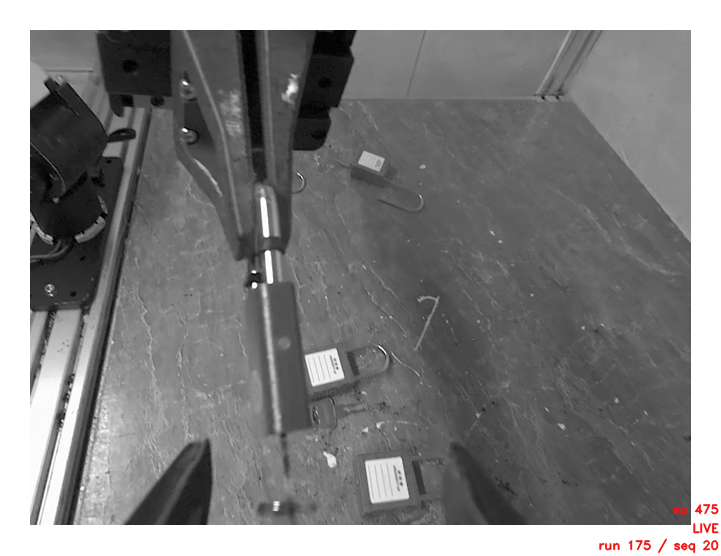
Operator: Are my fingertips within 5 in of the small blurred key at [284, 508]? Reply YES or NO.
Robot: NO
